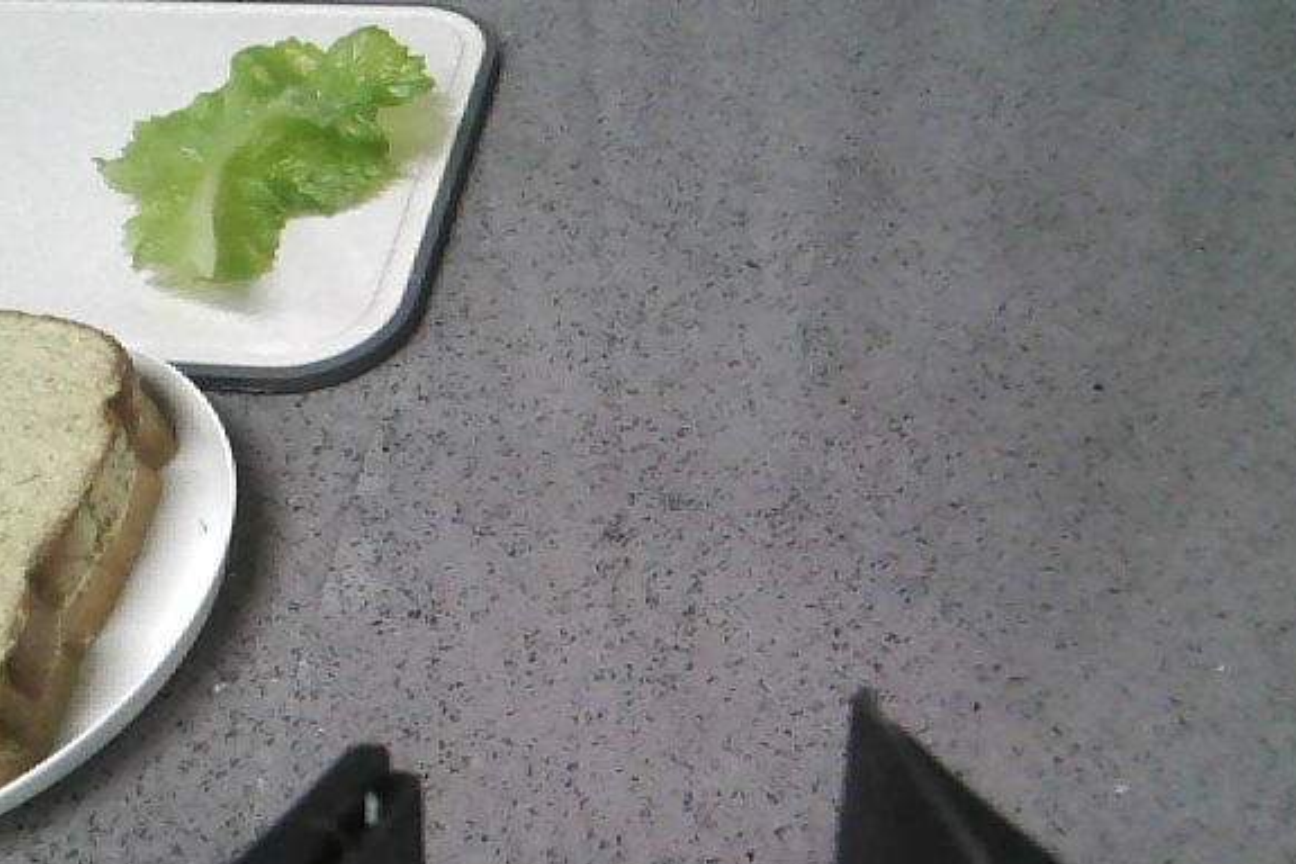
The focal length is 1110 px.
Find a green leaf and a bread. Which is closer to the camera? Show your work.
Green leaf: pixel (282, 145), depth ≈ 42.9 cm
Bread: pixel (32, 444), depth ≈ 31.3 cm
Depths: 31.3 < 42.9
Answer: bread
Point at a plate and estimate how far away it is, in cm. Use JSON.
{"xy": [172, 586], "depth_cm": 32.2}
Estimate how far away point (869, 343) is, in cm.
38.1
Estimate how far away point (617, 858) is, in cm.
27.5
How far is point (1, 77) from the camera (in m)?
0.496
